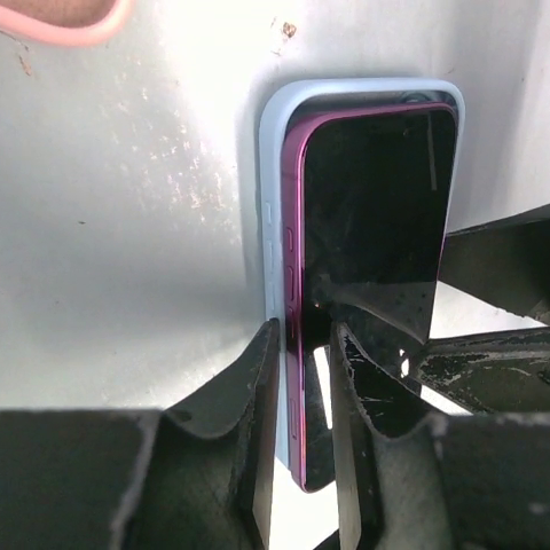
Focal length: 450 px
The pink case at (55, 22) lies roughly 4.1 inches from the fingertips.
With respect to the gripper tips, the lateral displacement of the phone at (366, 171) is 0.7 inches to the right.
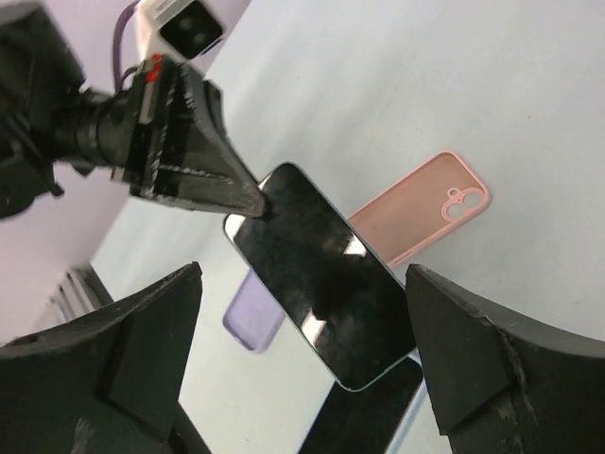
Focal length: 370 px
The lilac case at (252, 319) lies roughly 12.2 inches from the fingertips.
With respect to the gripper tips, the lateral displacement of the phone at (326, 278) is 0.5 inches to the right.
